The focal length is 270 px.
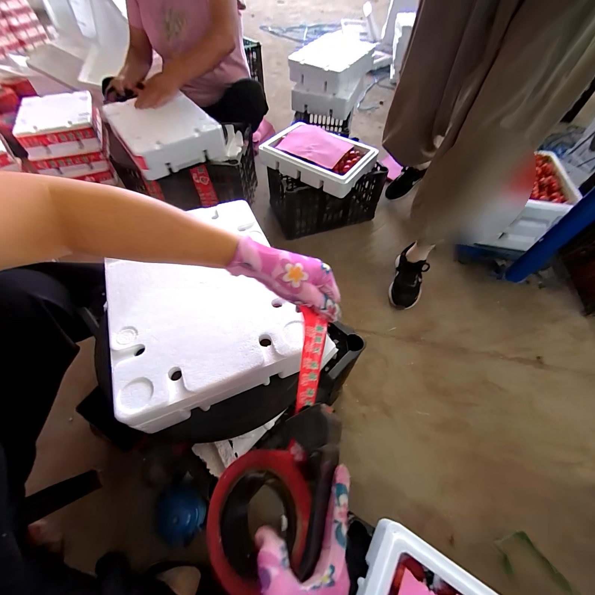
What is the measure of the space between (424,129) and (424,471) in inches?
36.96

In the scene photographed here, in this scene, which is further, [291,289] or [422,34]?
[422,34]

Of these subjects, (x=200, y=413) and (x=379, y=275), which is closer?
(x=200, y=413)

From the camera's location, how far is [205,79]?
1086 mm

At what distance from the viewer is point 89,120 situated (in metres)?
1.14

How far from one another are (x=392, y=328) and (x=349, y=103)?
3.385 feet

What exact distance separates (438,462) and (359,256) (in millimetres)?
694

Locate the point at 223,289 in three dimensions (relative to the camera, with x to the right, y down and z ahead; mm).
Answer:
(-114, -12, 416)

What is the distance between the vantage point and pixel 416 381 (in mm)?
771

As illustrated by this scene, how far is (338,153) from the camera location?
3.050 feet

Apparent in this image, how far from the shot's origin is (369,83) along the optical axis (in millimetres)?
2127

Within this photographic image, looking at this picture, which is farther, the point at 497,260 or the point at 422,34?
the point at 497,260

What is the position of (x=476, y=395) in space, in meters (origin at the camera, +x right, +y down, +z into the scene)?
(0.502, 0.275, 0.756)

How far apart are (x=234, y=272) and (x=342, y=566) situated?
11.14 inches

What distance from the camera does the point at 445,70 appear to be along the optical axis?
0.65 meters

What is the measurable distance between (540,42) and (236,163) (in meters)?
0.77

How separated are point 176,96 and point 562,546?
1612mm

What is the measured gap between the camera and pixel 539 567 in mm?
547

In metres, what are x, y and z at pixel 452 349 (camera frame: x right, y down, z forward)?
(0.479, 0.161, 0.833)

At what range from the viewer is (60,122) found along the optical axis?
1.10 meters

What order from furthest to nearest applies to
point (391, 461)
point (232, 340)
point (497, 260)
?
point (497, 260) → point (391, 461) → point (232, 340)

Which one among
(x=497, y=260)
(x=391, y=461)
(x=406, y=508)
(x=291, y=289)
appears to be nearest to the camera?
(x=291, y=289)

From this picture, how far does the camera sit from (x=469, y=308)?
93.7 centimetres
